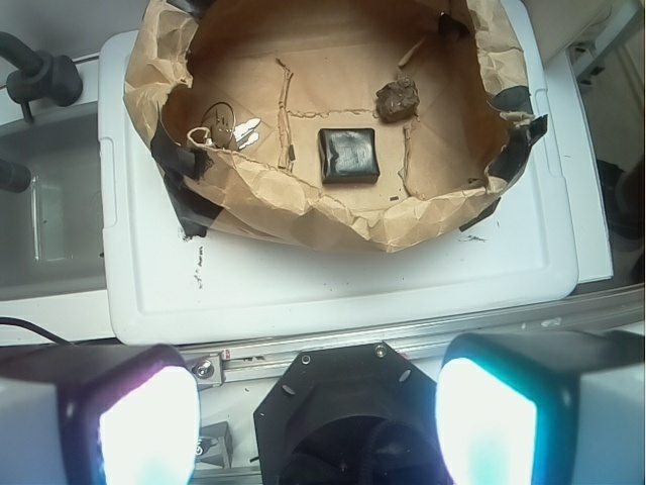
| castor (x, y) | Not found |
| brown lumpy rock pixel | [399, 99] |
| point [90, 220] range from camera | 30 cm |
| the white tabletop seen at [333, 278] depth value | 29 cm |
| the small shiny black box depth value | 28 cm |
